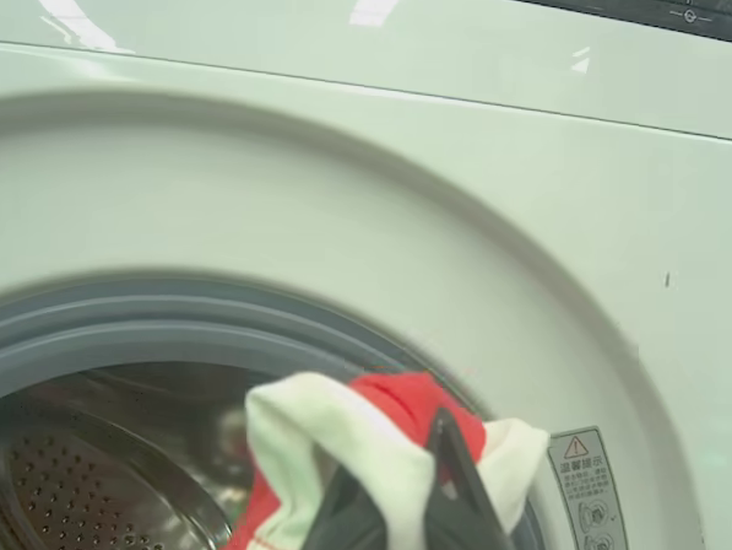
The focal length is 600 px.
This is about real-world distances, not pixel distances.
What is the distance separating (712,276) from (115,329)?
0.23m

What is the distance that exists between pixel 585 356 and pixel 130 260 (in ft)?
0.60

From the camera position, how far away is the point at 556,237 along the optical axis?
22.1 cm

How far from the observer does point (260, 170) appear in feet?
0.73

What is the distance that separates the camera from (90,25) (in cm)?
21.3

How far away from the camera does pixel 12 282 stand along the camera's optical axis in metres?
0.23

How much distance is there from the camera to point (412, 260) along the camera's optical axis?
22.5 cm

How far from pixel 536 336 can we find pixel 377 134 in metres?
0.10

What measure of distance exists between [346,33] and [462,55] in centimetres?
4.1

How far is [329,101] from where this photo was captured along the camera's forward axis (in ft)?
0.70

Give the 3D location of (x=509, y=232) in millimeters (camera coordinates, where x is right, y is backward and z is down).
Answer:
(53, -218, -15)

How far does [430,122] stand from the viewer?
0.22 m

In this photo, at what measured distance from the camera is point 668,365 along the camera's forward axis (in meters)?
0.23

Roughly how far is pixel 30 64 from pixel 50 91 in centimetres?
1.2

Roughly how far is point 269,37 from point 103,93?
0.06 metres

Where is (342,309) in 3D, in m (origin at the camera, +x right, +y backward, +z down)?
(-0.008, -0.227, 0.014)

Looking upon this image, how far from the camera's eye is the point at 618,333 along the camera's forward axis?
231 mm

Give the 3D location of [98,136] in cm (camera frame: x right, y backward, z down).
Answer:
(-9.1, -21.9, -4.6)
